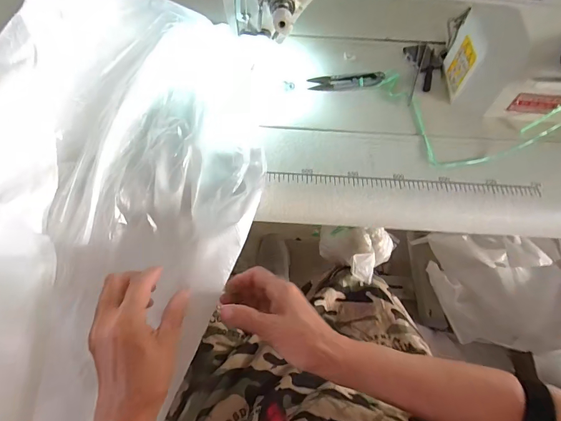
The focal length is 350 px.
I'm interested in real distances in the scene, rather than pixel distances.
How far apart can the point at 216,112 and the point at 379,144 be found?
189 millimetres

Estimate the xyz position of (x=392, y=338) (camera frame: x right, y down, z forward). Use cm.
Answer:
(14.9, 17.0, 48.2)

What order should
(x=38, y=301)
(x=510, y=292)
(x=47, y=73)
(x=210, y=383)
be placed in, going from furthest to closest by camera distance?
1. (x=510, y=292)
2. (x=210, y=383)
3. (x=47, y=73)
4. (x=38, y=301)

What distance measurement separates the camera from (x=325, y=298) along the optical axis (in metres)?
0.524

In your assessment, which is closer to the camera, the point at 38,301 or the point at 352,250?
the point at 38,301

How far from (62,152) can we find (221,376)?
1.018 feet

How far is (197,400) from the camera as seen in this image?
15.46 inches

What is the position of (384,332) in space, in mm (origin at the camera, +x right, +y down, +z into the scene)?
(141, 166, 491)

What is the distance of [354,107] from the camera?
0.440 m

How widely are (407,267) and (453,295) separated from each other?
0.160 metres

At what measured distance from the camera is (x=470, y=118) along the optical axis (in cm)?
44.1

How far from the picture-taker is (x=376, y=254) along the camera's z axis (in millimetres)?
543

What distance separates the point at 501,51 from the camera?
14.73 inches

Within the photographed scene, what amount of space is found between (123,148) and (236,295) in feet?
0.660

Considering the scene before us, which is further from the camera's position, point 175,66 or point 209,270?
point 175,66

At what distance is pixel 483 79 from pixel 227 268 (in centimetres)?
34.7

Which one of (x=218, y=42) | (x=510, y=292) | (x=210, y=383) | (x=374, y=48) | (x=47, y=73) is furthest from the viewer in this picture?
(x=510, y=292)

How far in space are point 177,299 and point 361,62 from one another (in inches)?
15.03

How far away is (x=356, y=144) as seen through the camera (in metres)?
0.406

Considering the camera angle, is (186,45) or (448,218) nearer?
(448,218)

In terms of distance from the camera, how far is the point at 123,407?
271mm

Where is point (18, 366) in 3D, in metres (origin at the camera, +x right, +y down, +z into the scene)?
(-0.217, 0.129, 0.281)

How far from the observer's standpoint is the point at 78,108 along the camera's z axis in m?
0.369
